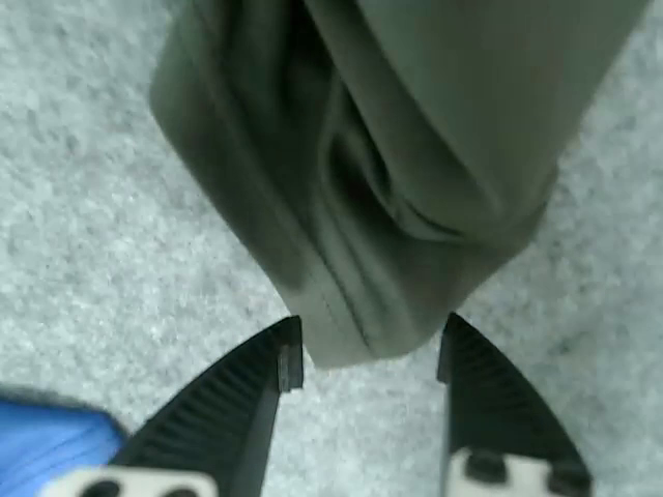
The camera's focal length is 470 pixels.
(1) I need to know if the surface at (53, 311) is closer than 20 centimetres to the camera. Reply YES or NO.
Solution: YES.
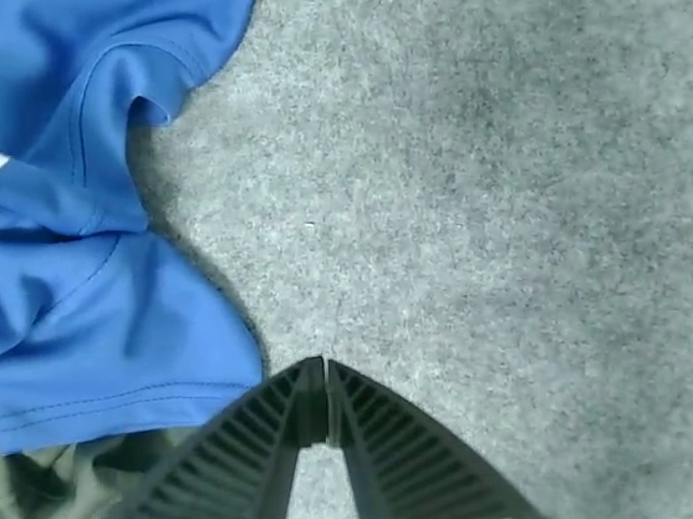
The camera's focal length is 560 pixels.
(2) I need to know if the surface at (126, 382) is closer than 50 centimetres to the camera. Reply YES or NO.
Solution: YES.
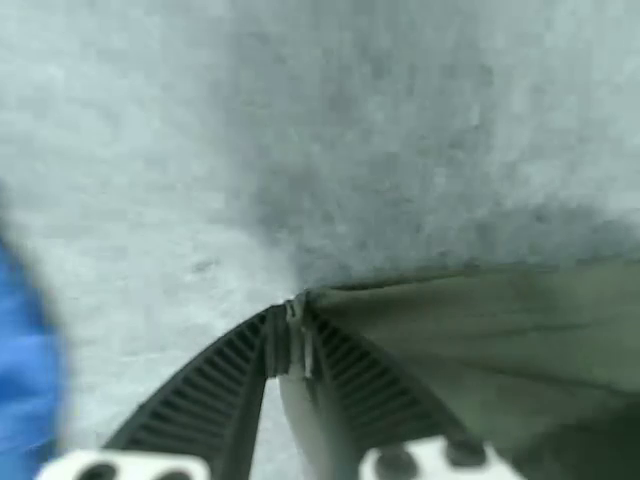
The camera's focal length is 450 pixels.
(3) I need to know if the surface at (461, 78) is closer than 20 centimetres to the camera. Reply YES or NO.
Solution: YES.
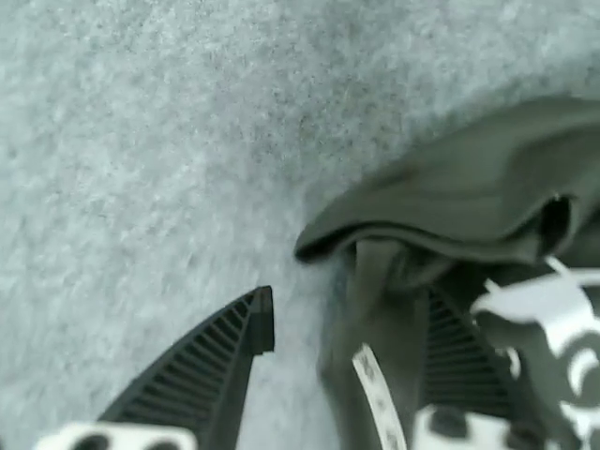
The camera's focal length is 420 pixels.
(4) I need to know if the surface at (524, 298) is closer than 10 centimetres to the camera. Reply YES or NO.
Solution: NO.
